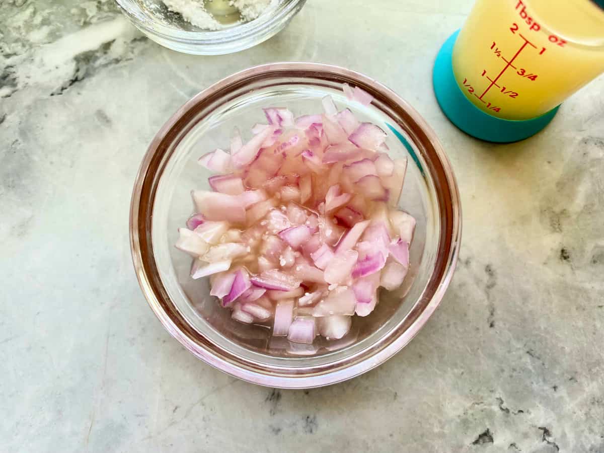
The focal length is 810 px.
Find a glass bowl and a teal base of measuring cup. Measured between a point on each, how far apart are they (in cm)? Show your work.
Glass bowl: at (175, 208), depth: about 27.9 cm
Teal base of measuring cup: at (474, 114), depth: about 28.8 cm
Offset across the image: about 11.0 cm
Depth offset = 28.8 - 27.9 = 0.9 cm
Total distance = sqrt(offset across the image^2 + depth offset^2) = sqrt(11.0^2 + 0.9^2) = 11.0 cm
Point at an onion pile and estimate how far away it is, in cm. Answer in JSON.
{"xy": [302, 223], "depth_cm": 26.9}
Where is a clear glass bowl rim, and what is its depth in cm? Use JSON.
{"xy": [238, 362], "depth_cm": 25.8}
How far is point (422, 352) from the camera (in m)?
0.29
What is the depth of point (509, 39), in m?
0.25
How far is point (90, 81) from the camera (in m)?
0.30
